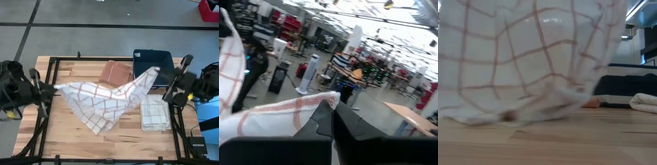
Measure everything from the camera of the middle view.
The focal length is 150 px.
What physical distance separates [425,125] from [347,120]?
272.3 centimetres

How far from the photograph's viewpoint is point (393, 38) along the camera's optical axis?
506.8 cm

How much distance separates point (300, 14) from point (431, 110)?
5595 mm

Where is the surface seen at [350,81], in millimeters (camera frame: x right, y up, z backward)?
(497, 37, -3486)

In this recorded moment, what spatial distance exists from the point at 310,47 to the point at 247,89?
4.892 meters

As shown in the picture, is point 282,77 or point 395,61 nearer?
point 282,77

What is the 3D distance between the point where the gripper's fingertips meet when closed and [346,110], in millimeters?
27

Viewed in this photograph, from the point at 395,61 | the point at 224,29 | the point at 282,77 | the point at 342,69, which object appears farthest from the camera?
the point at 395,61

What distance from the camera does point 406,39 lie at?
5030 mm

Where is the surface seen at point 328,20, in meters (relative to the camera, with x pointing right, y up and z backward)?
(-0.023, 2.191, -5.292)

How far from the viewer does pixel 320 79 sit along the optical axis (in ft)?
15.251

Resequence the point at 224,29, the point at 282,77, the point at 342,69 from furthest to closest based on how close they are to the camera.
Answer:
the point at 342,69
the point at 282,77
the point at 224,29

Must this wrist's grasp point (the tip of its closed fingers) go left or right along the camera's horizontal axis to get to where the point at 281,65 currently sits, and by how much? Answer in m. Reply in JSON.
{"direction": "left", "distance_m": 0.892}

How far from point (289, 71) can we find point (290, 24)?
211.0 cm

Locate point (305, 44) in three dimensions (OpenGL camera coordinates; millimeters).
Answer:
(-865, 1409, -5418)

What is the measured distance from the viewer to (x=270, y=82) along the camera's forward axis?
269.0cm

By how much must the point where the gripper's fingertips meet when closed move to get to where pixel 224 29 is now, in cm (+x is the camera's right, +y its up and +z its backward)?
(-25.7, 14.9, -23.1)

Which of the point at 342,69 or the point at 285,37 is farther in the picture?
the point at 285,37

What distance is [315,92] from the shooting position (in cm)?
373.2

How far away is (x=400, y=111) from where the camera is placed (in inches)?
98.78

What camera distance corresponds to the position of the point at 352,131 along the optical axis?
6.3 centimetres

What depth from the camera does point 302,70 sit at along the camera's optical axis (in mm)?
4050

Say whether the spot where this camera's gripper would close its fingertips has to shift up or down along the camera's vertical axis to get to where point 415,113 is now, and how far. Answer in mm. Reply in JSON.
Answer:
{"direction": "down", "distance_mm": 541}

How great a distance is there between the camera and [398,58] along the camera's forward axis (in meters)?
5.226

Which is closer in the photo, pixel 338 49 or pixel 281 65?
pixel 281 65

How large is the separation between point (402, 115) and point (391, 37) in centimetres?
352.4

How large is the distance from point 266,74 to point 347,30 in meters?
3.317
